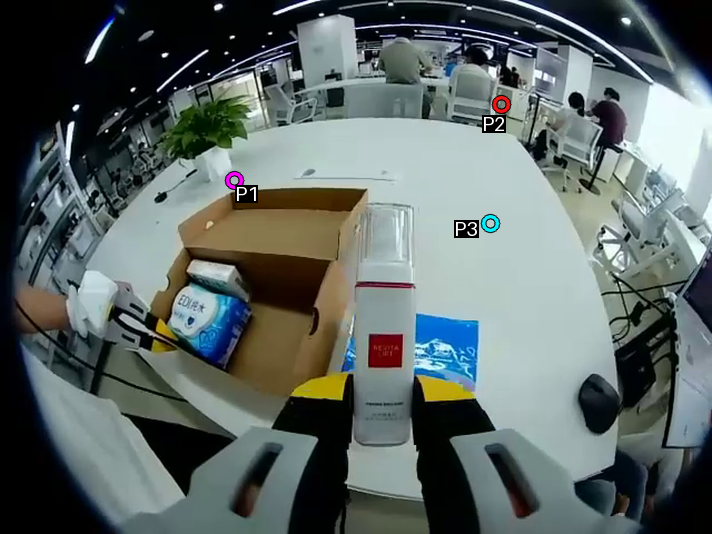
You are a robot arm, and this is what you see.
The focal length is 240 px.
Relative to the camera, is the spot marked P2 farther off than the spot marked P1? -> Yep.
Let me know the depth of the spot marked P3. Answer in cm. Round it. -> 42
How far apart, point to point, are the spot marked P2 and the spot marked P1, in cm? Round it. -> 587
